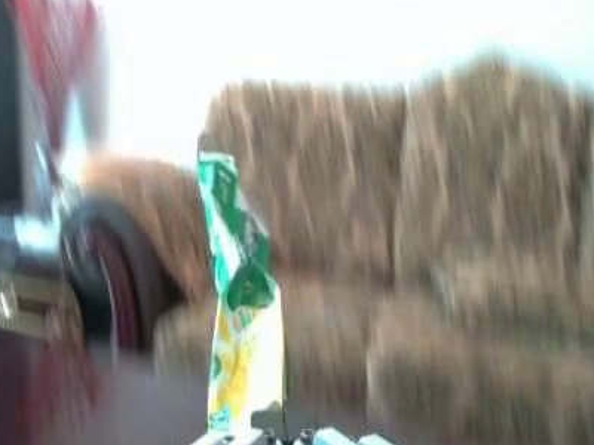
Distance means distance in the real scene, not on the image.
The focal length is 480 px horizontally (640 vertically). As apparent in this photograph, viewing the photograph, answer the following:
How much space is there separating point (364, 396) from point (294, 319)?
23.1cm

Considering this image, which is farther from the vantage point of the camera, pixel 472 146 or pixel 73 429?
pixel 472 146

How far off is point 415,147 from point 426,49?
1.337ft

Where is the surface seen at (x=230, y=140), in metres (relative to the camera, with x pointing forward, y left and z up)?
(1.760, 0.244, 0.224)

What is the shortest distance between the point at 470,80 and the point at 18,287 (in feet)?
5.032

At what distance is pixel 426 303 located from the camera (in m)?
1.413

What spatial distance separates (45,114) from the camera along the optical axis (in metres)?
2.091

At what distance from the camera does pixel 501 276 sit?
1195 mm

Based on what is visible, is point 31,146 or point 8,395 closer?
point 8,395

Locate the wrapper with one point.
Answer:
[241, 301]

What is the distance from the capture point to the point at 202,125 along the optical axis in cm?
180.4

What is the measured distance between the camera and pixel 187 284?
128.6cm

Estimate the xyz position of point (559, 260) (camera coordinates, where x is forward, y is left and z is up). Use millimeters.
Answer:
(1507, -781, -88)

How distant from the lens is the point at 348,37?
1.963m

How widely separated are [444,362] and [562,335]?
0.306 metres

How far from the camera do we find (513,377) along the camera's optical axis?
99.6 cm

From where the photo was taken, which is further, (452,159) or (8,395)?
(452,159)

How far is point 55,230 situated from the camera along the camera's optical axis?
1.493 metres
